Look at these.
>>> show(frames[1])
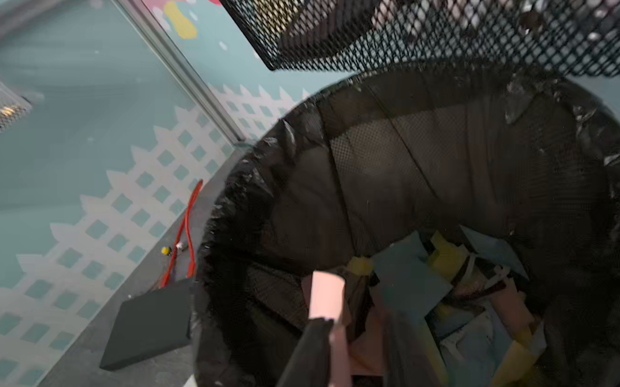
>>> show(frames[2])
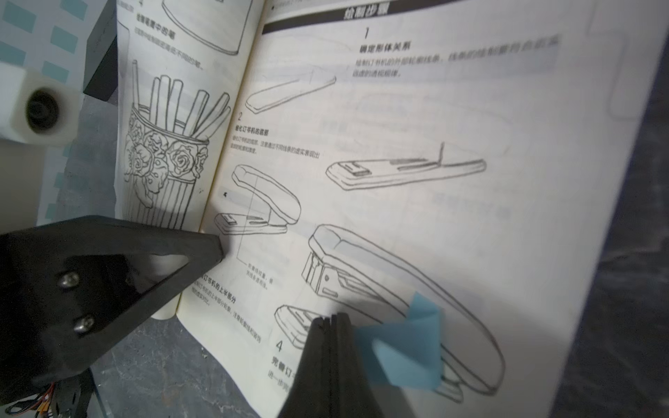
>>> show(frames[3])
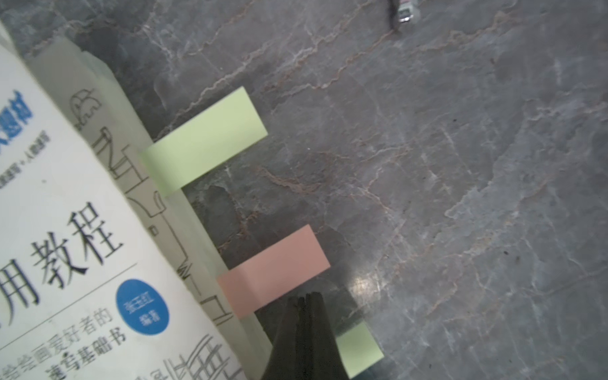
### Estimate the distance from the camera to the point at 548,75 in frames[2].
It's roughly 7.4cm from the lens.

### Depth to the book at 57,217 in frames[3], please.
It's roughly 8.3cm from the lens.

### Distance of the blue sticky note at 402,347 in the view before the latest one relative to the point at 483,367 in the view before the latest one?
It's about 2.5cm.

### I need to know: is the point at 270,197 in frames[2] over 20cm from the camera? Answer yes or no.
no

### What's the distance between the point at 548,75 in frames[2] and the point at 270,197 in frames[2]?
They're about 12.1cm apart.

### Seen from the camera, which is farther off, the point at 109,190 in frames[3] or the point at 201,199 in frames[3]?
The point at 201,199 in frames[3] is farther.

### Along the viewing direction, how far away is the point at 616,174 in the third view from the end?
It's roughly 13.2cm from the lens.

